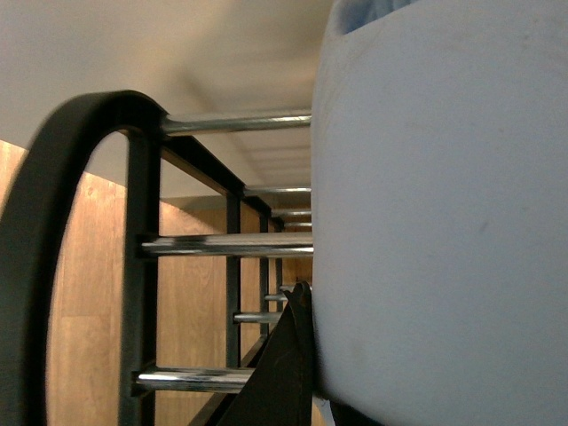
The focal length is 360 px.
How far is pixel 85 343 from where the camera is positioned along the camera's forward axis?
639 millimetres

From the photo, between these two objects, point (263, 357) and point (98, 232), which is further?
point (98, 232)

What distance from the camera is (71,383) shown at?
2.109 ft

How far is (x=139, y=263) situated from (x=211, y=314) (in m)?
0.494

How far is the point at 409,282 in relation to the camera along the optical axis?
64mm

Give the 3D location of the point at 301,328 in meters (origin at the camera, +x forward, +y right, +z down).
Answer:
(0.074, 0.004, 0.023)

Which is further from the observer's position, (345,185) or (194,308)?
(194,308)

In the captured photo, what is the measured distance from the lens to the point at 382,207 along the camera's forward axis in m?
0.067

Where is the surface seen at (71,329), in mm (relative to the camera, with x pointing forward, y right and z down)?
(653, -395, 207)

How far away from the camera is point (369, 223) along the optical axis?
0.225ft

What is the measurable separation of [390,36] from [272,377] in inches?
2.79

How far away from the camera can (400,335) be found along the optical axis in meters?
0.064

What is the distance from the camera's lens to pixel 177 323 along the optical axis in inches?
24.60

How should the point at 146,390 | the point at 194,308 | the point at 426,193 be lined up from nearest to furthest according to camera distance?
the point at 426,193 < the point at 146,390 < the point at 194,308

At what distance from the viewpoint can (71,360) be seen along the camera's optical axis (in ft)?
2.135

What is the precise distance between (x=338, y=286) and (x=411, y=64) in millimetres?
46

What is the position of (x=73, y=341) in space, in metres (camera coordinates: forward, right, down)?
(0.648, -0.388, 0.227)

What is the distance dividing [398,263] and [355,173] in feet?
0.064

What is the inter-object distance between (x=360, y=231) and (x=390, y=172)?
1.3cm

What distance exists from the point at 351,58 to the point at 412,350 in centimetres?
6.0

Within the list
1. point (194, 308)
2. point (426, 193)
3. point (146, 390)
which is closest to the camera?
point (426, 193)

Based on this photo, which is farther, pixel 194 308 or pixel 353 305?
pixel 194 308

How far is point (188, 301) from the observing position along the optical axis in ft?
2.063
